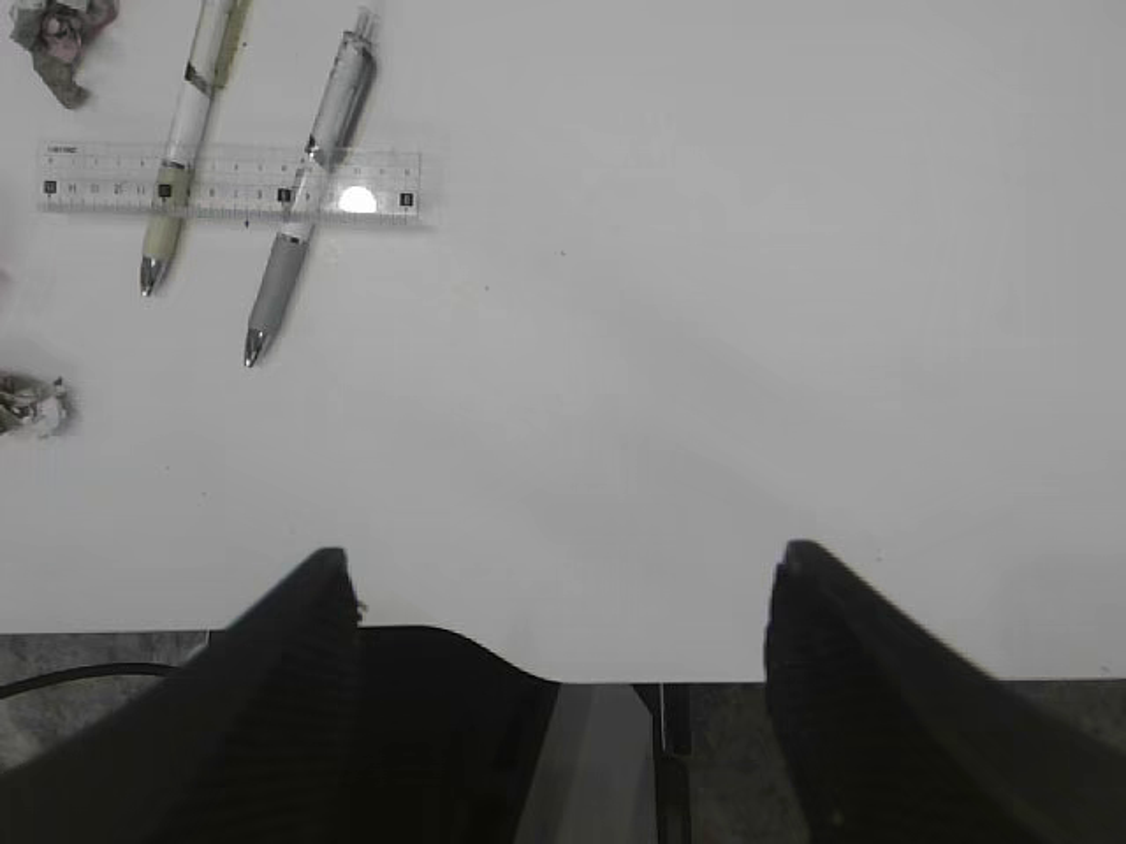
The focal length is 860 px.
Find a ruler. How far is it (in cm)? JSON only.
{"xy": [243, 183], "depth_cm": 34.8}
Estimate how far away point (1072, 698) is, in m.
1.019
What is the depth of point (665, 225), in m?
0.337
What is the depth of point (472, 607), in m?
0.352
